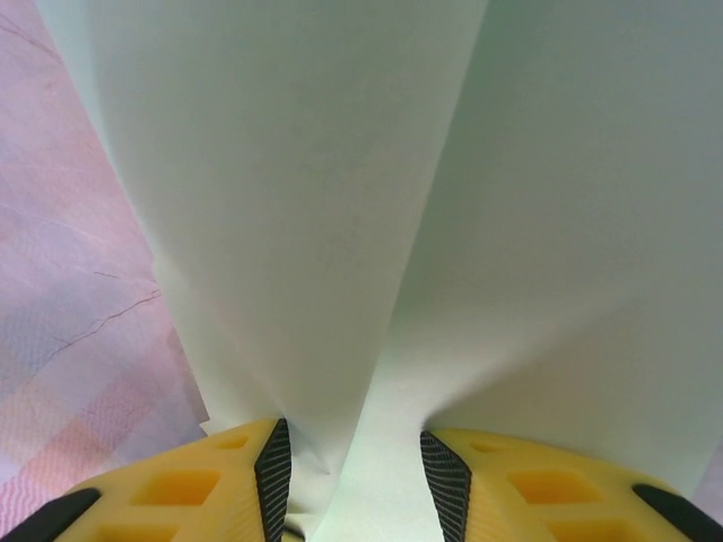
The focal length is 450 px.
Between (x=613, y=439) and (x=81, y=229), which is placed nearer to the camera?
(x=613, y=439)

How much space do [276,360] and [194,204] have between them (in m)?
0.04

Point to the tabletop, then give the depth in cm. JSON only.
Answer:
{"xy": [68, 294], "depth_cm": 11.1}

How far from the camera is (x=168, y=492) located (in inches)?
2.75

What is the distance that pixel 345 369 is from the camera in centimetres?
8.5

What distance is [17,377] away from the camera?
0.16 m

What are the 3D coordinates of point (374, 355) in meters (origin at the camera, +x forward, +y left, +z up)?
(0.079, -0.003, -0.015)

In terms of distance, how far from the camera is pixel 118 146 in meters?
0.07

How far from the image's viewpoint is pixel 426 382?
0.257 feet

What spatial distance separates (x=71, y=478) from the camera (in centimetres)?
22.2

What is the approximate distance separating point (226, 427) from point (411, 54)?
10.7cm

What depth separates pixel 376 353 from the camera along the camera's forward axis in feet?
0.26

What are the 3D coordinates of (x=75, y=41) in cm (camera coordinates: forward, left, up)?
(6.5, 4.1, 3.4)

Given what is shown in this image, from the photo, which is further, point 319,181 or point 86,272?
point 86,272

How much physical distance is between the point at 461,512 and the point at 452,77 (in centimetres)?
6.7

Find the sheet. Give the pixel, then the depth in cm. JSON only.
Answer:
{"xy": [339, 169], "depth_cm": 6.0}

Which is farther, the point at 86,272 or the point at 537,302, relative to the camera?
the point at 86,272

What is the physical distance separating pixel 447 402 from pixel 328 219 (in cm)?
4.0

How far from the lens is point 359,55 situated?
0.05 m
